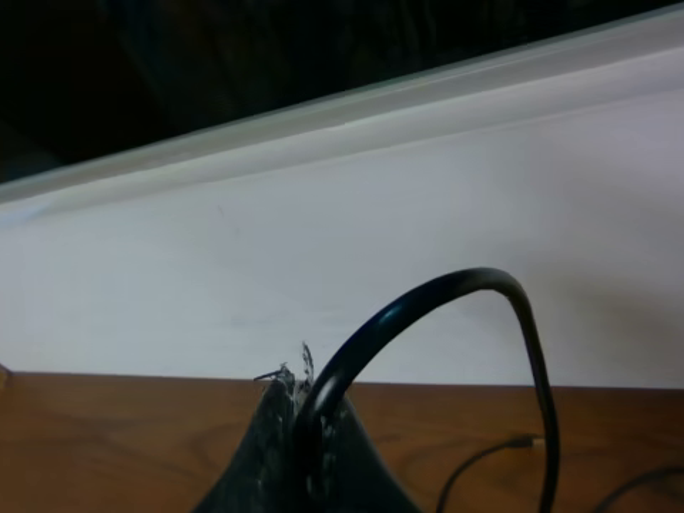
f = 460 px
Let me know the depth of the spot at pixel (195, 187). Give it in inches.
I'd say 16.1 in.
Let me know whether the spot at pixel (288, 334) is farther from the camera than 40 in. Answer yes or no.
no
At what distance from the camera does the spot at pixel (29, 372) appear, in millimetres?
It's roughly 855 mm from the lens.
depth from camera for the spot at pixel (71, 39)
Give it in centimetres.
It's about 42.2 cm away.
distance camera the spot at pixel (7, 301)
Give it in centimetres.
64.4 cm or so.
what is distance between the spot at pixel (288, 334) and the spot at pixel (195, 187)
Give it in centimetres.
Estimated: 23.0 cm.
